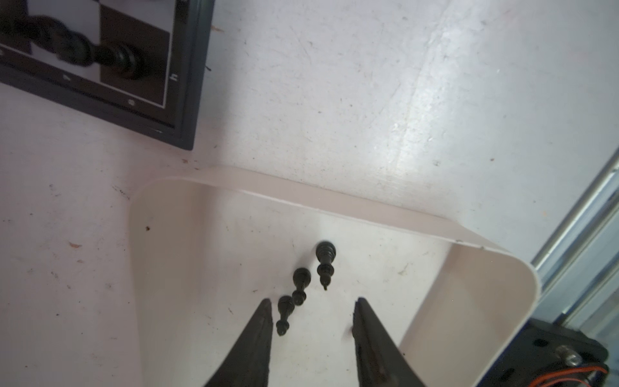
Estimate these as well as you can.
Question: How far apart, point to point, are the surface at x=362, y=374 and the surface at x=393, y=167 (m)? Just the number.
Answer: 0.091

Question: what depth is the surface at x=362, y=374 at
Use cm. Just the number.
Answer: 6.9

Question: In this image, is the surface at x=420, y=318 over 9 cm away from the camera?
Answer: yes

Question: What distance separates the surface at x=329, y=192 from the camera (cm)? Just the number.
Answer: 12.3

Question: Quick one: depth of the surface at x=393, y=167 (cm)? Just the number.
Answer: 12.2

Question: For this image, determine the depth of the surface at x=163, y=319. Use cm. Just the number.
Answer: 13.4

